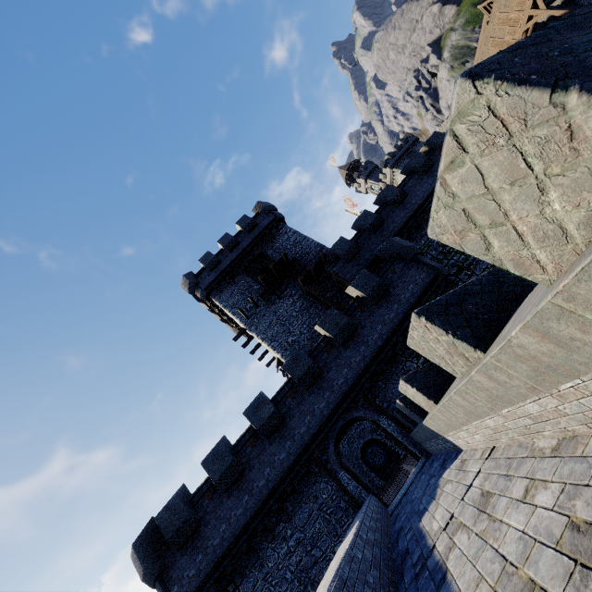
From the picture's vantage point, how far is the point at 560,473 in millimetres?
2865

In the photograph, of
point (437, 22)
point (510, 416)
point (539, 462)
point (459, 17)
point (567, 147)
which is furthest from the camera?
point (437, 22)

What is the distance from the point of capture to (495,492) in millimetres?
4082

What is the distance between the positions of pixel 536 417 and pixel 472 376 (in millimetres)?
740

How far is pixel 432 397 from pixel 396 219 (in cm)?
1786

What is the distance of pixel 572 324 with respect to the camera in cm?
194

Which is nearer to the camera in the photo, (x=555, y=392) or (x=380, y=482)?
(x=555, y=392)

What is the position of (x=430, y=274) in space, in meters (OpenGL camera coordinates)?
(7.54, 1.22, -16.59)

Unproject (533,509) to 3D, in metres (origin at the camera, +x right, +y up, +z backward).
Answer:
(2.37, -2.13, -2.96)

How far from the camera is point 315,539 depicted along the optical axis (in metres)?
12.7

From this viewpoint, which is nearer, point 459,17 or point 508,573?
point 508,573

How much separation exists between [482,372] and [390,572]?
5.19 m

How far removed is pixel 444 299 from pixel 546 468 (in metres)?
2.11

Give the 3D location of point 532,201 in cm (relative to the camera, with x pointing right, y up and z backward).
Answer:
(143, 57, -179)

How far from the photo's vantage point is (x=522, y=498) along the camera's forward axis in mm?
3311

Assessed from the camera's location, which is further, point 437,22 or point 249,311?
point 437,22

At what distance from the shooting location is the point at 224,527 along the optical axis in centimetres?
1339

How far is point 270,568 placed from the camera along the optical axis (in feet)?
41.5

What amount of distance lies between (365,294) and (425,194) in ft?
38.3

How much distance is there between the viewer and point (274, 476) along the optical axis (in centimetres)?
1384

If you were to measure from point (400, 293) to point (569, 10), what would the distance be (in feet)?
94.9

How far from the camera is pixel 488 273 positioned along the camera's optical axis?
4082 millimetres

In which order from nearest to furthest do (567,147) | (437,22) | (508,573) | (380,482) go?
(567,147)
(508,573)
(380,482)
(437,22)
